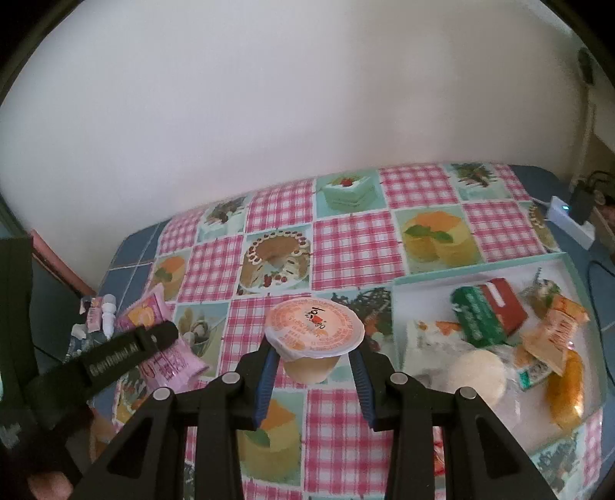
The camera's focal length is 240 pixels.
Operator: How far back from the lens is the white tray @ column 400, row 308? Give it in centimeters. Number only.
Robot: 25.0
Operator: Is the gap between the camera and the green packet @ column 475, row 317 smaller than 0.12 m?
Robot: Nope
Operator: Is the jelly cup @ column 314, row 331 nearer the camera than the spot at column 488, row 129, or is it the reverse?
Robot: jelly cup @ column 314, row 331
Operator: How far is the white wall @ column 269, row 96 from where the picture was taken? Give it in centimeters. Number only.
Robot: 31.3
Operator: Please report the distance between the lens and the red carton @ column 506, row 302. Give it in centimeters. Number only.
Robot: 19.1
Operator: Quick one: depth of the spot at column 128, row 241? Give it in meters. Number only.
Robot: 0.574
